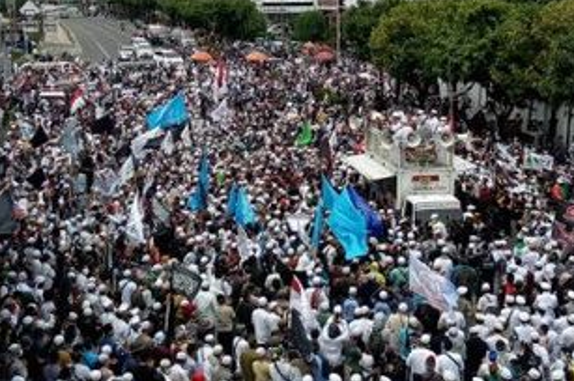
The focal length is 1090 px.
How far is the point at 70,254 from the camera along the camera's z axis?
17.8 meters

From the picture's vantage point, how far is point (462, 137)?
30.2 m

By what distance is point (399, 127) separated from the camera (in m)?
22.9

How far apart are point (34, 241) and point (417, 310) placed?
669cm

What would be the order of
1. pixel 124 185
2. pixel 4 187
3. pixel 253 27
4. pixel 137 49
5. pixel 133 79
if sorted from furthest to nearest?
1. pixel 253 27
2. pixel 137 49
3. pixel 133 79
4. pixel 124 185
5. pixel 4 187

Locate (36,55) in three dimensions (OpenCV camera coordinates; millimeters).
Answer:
(-14041, -7592, 61789)

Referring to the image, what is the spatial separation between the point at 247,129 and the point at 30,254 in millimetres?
14260

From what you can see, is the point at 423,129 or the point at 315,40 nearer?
the point at 423,129

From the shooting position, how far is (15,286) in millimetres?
15126

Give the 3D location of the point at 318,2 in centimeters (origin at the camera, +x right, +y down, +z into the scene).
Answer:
(223, -1305, 7595)

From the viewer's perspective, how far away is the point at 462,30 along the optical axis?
36745 mm

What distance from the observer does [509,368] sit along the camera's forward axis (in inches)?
499

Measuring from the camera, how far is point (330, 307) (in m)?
15.1

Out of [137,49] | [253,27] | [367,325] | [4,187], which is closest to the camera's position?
[367,325]

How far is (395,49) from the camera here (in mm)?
38931

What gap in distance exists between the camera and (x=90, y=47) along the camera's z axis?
247 feet

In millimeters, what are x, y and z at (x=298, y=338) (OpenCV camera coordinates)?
(147, 1916, 13961)

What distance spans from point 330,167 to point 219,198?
4.31m

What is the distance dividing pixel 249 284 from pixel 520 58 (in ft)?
57.8

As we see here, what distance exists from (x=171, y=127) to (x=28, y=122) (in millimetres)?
10014

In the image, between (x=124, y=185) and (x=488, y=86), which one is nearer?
(x=124, y=185)

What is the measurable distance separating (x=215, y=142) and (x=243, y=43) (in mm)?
40846

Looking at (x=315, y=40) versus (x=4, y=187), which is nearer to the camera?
(x=4, y=187)
